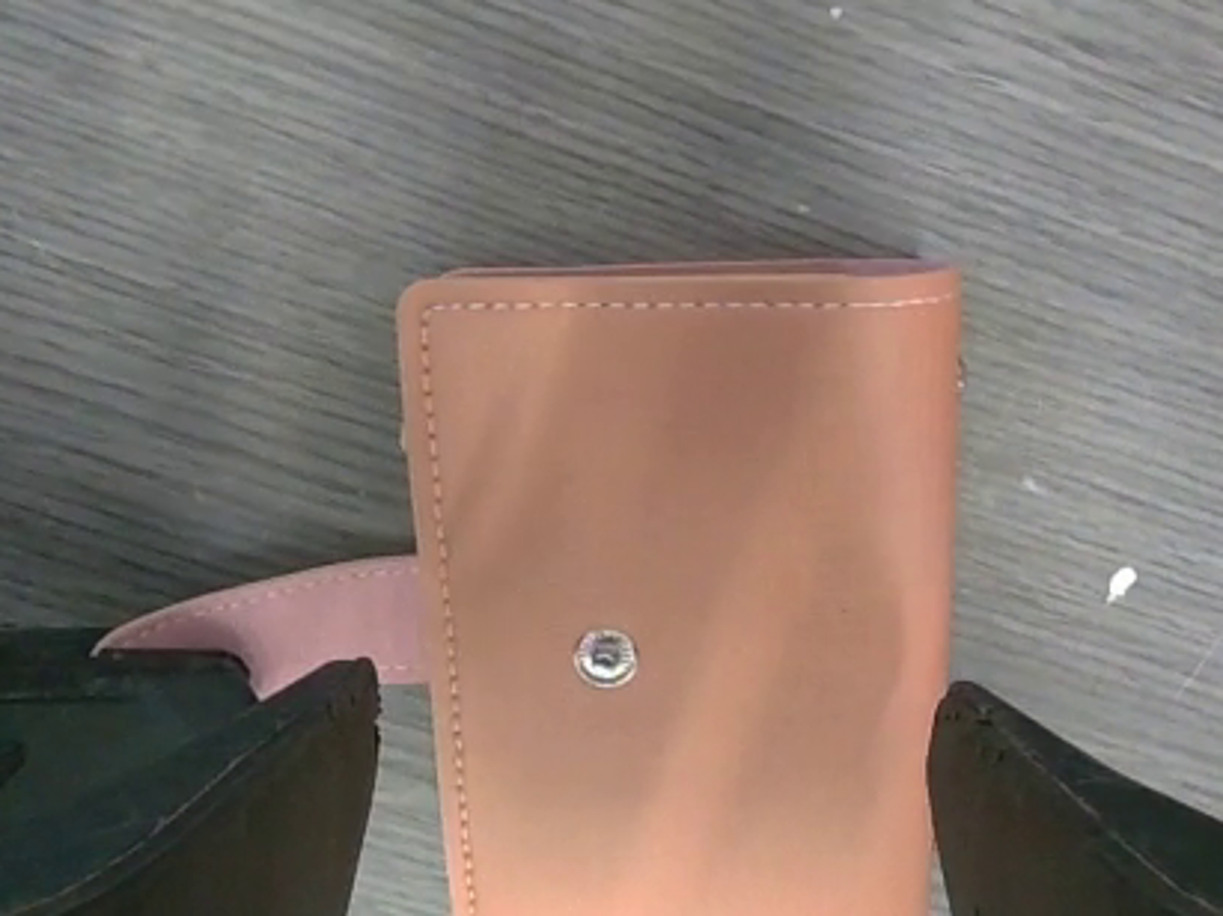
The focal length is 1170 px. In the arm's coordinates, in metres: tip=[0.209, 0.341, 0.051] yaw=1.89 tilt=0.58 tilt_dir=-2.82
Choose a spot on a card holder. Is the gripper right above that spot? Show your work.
Card holder: at (679, 587)
Spot straight below the gripper: (648, 661)
Gap right in the picture ≈ 0.004 m
Gap up in the picture ≈ 0.011 m
Picture right, in the arm's axes = (cos(yaw), sin(yaw)) = (cos(1.89), sin(1.89)) = (-0.314, 0.949)
Picture up, in the arm's axes = (-sin(yaw), cos(yaw)) = (-0.949, -0.314)
Move = gap right × picture right + gap up × picture up = 0.004 × (-0.314, 0.949) + 0.011 × (-0.949, -0.314) = (-0.012, 0.000) m
New position = tip + move = (0.209, 0.341) + (-0.012, 0.000) = (0.197, 0.341) m
Length of the move = √((-0.012)² + 0.000²) = 0.012 m
Lined up (within 0.02 m)? 0.012 < 0.02, so yes
